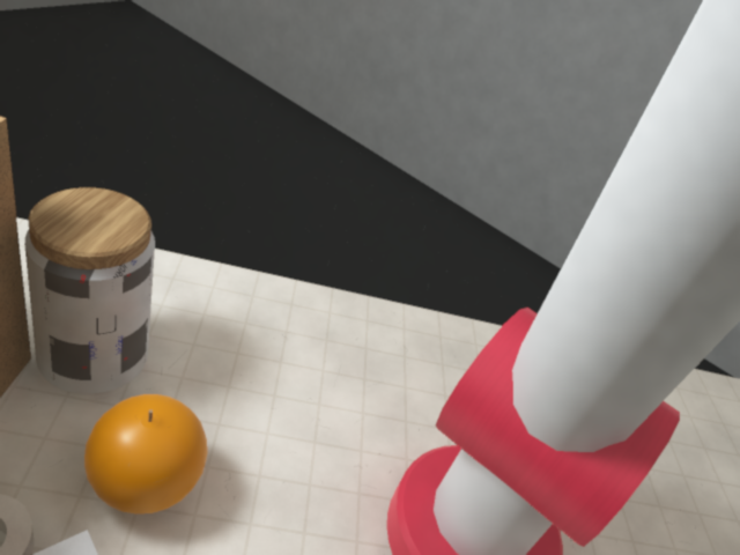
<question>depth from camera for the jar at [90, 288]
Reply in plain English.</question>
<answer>Close to 43.2cm.</answer>
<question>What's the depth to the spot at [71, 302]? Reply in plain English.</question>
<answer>Estimated at 43.7cm.</answer>
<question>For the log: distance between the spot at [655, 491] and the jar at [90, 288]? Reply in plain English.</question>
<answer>approx 52.0cm</answer>
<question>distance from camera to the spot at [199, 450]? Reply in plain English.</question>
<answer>Maybe 43.2cm.</answer>
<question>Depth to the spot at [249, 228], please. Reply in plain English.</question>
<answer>It's roughly 222.6cm from the lens.</answer>
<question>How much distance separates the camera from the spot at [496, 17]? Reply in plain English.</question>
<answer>The spot at [496, 17] sits about 232.7cm away.</answer>
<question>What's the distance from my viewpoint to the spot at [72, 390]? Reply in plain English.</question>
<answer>49.7cm or so.</answer>
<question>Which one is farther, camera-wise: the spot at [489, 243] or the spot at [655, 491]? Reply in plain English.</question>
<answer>the spot at [489, 243]</answer>
